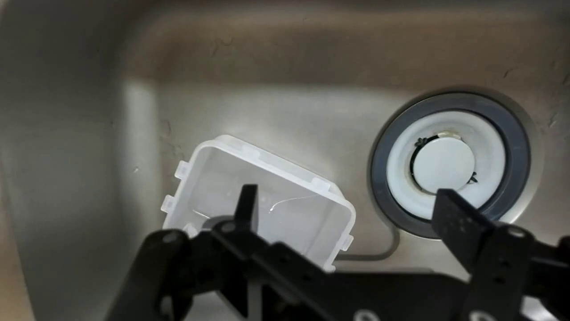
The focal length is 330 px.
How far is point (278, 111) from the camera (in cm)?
37.4
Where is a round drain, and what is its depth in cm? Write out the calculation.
Position in the image: (443, 164)
Edge pixels: (371, 186), (526, 139)
Apparent size = √((526 - 371)² + (186 - 139)²) = 162 px
Real size ≈ 18.7 cm
Depth = focal length × real size / apparent size = 330 × 18.7 / 162 = 38.1 cm
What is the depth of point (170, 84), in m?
0.367
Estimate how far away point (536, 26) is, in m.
0.335
